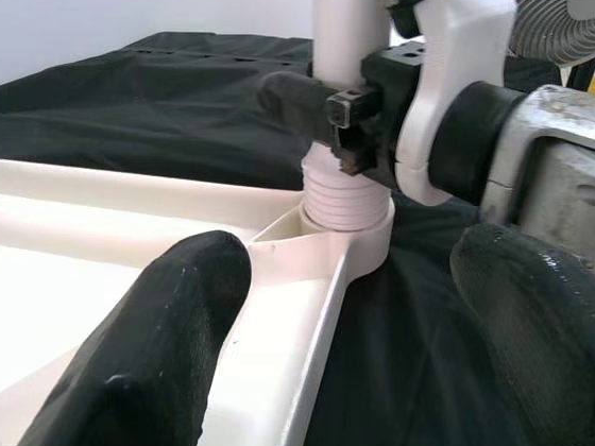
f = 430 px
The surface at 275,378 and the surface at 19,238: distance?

~20.9 cm

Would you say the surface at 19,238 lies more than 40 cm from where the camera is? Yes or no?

no

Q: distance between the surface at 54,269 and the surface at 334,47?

~21.6 cm

